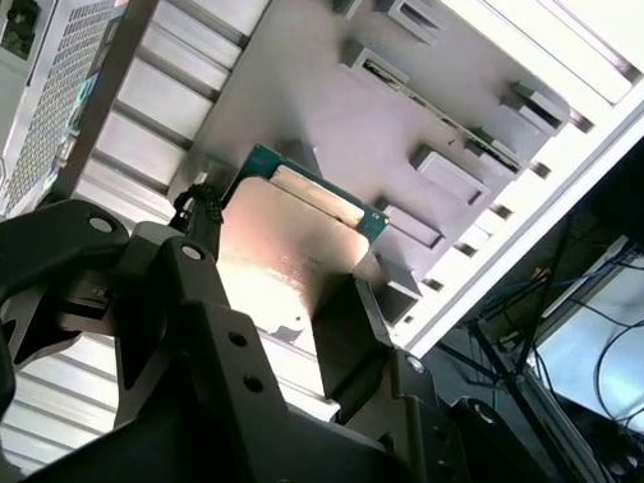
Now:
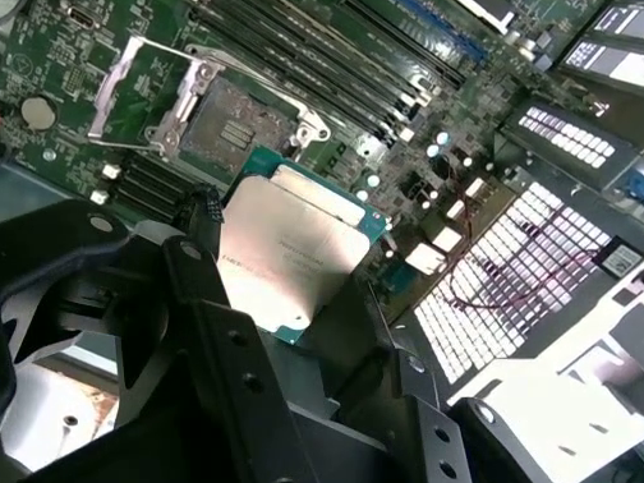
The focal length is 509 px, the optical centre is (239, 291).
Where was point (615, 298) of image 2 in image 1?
[4, 44]
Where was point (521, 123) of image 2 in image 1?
out of view
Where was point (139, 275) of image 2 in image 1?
on the gripper
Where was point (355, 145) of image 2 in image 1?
out of view
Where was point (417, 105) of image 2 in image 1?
out of view
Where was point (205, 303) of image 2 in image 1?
on the gripper
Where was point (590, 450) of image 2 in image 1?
hidden
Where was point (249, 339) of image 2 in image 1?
on the gripper
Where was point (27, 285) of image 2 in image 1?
on the gripper
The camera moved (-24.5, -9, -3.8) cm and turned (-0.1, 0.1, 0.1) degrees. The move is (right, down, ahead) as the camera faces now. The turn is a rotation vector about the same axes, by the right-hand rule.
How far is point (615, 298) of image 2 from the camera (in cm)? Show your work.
Match in image 1: (4, 44)
Lens distortion: small
With the camera's turn undone = (4, 44) rotated by (0.1, -0.1, -0.1) degrees = (2, 43)
Shift in x = 2 - 615 = -613 px
Pixels from centre = 2 - 239 = -237 px
Depth = (focal length * move right - pixels from centre * move ahead) / shift = (509 * (-24.5) - (-237) * (-3.8)) / (-613) = (-12470.5 - 900.6) / (-613) = -13371.1 / (-613) = 21.8 cm
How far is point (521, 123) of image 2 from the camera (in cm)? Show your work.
Match in image 1: out of view, so can't triangulate
Depth ≈ 30.5 cm
